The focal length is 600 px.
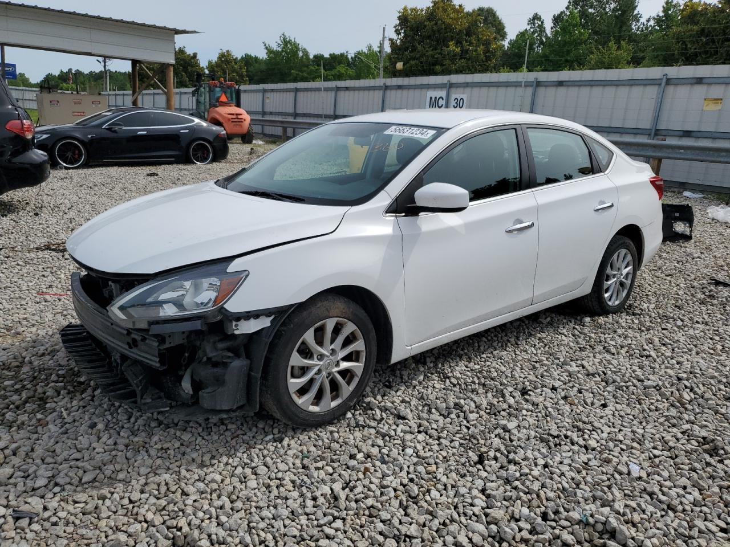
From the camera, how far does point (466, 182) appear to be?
3.78 m

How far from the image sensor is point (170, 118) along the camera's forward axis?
1410 cm

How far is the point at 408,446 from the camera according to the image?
10.4ft

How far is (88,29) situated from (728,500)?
23295mm

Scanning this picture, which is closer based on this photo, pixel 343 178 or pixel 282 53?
pixel 343 178

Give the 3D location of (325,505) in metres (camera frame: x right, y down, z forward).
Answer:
(-0.18, 1.05, 2.71)

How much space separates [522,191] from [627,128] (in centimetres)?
1245

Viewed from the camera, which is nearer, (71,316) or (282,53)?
(71,316)

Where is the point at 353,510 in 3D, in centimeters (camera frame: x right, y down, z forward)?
(-5, 107, 269)

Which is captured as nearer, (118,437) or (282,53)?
(118,437)

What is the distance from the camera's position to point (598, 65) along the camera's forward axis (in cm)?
5378

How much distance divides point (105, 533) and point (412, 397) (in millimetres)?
1847

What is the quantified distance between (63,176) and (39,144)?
4.41 feet

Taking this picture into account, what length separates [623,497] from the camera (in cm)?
281

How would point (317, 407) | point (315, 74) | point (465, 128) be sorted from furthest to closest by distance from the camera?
point (315, 74)
point (465, 128)
point (317, 407)

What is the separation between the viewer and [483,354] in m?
4.31

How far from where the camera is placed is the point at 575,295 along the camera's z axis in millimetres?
4672

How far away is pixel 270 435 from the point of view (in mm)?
3211

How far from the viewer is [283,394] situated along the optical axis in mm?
2994

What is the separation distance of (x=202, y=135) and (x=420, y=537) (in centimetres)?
1342

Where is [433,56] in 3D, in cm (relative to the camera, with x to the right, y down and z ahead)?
(568, -1794, 4925)

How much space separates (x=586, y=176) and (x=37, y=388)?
13.5ft

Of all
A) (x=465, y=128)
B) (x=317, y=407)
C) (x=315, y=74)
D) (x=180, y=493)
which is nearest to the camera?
(x=180, y=493)
